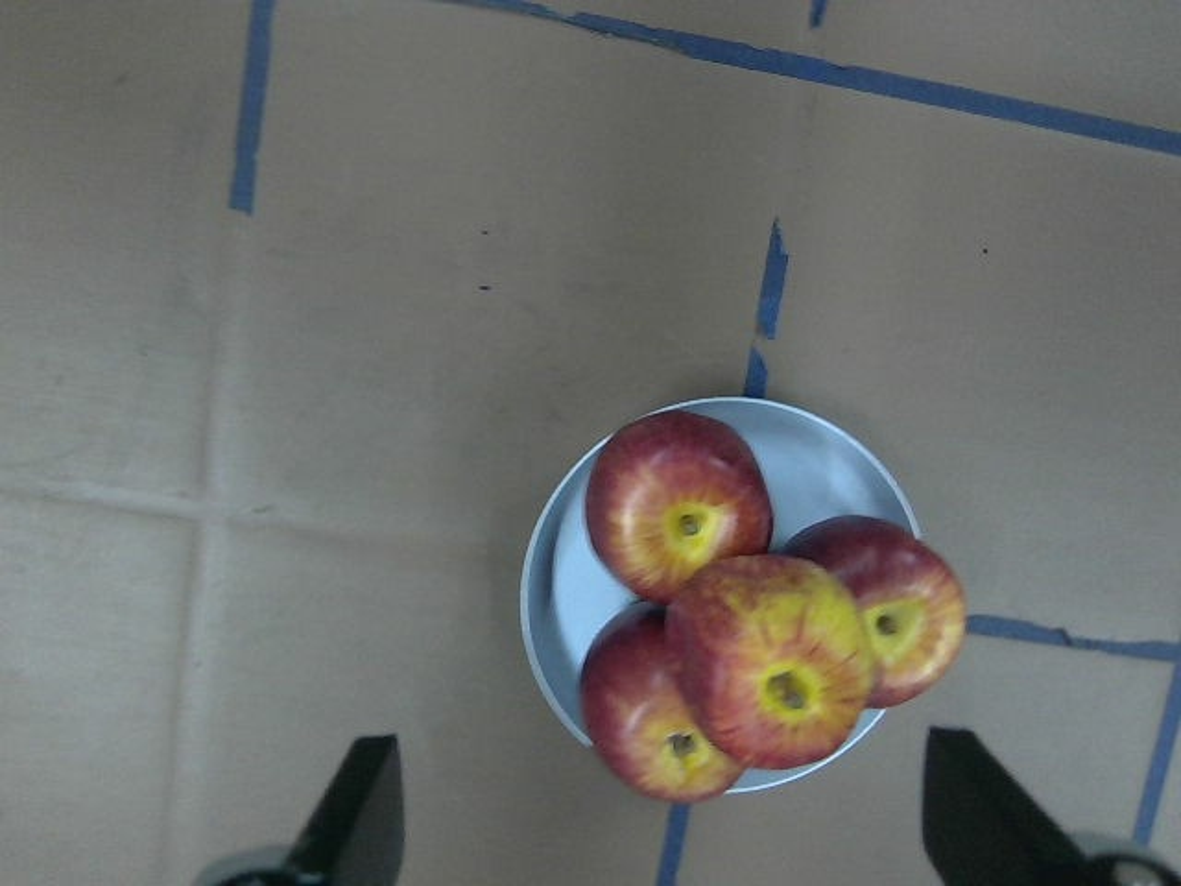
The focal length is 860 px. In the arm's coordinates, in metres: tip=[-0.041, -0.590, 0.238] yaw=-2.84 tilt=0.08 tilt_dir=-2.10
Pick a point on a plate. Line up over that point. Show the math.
Plate: pixel (822, 475)
Spot straight below the gripper: (600, 564)
Error right in the image ≈ 0.105 m
Error up in the image ≈ 0.027 m
Image right, in the arm's axes = (cos(yaw), sin(yaw)) = (cos(-2.84), sin(-2.84)) = (-0.955, -0.297)
Image up, in the arm's axes = (-sin(yaw), cos(yaw)) = (0.297, -0.955)
Move = error right · image right + error up · image up = 0.105 · (-0.955, -0.297) + 0.027 · (0.297, -0.955) = (-0.092, -0.057) m
Target = tip + move = (-0.041, -0.590) + (-0.092, -0.057) = (-0.133, -0.647) m
Distance to move = √((-0.092)² + (-0.057)²) = 0.108 m
Lined up before moving (within 0.02 m)? 0.108 ≥ 0.02, so no
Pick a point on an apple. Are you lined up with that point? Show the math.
Apple: pixel (908, 591)
Spot straight below the gripper: (600, 564)
Error right in the image ≈ 0.120 m
Error up in the image ≈ -0.013 m
Image right, in the arm's axes = (cos(yaw), sin(yaw)) = (cos(-2.84), sin(-2.84)) = (-0.955, -0.297)
Image up, in the arm's axes = (-sin(yaw), cos(yaw)) = (0.297, -0.955)
Move = error right · image right + error up · image up = 0.120 · (-0.955, -0.297) + (-0.013) · (0.297, -0.955) = (-0.118, -0.023) m
Target = tip + move = (-0.041, -0.590) + (-0.118, -0.023) = (-0.159, -0.613) m
Distance to move = √((-0.118)² + (-0.023)²) = 0.120 m
Lined up (within 0.02 m)? 0.120 ≥ 0.02, so no
